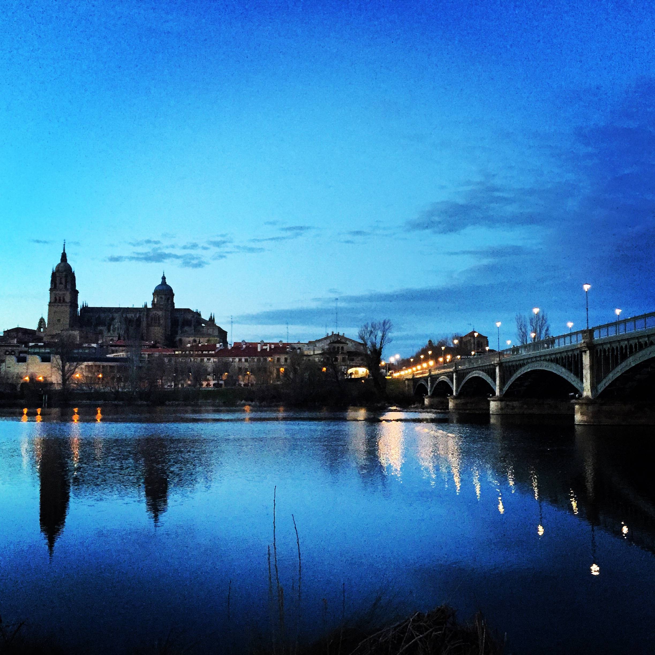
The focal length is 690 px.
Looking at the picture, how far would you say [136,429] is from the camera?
156 ft

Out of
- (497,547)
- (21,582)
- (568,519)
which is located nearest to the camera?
(21,582)

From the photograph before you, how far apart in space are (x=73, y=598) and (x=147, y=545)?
3.13 m

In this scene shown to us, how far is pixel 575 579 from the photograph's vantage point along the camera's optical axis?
447 inches

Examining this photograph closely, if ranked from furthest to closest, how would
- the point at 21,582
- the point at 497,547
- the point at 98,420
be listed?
1. the point at 98,420
2. the point at 497,547
3. the point at 21,582

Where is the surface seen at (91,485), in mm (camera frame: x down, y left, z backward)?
(4803, 7141, -21016)

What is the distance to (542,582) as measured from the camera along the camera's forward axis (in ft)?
36.7

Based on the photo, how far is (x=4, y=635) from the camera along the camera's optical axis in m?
8.20

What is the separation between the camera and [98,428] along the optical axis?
4956 cm

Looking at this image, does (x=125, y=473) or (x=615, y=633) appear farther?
(x=125, y=473)

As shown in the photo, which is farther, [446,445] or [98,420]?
[98,420]

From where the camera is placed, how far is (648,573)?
11.7m

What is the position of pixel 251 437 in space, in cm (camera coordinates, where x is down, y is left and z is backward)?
(671, 465, -4228)

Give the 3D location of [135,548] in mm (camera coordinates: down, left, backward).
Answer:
(4196, 3633, -13141)

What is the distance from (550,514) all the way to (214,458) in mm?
16425

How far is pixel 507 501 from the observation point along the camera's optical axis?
1891 centimetres

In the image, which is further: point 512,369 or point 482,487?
point 512,369

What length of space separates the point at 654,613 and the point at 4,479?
801 inches

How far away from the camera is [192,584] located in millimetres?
10945

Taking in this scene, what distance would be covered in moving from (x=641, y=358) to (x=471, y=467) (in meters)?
17.8

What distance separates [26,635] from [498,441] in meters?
33.8

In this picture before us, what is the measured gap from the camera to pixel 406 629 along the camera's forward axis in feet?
25.4

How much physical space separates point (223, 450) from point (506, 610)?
25.1m
